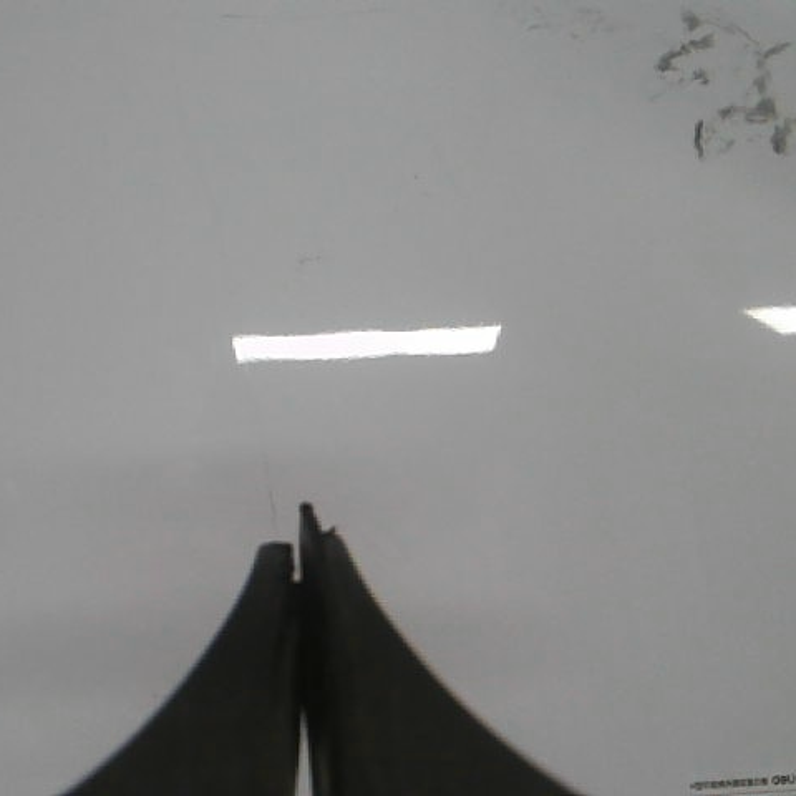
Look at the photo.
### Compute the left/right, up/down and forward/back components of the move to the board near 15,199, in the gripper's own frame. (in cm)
11.2 to the left / 2.4 up / 22.7 forward

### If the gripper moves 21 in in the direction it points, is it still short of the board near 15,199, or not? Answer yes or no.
no

